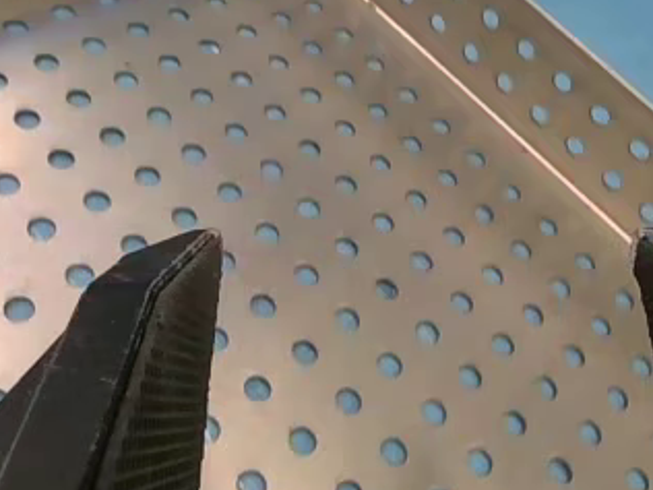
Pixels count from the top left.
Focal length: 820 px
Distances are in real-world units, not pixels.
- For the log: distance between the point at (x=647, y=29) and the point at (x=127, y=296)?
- approximately 27.8 cm
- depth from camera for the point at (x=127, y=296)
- approximately 8.1 cm
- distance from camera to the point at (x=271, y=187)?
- approximately 21.4 cm
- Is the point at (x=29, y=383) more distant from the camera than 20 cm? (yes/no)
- no
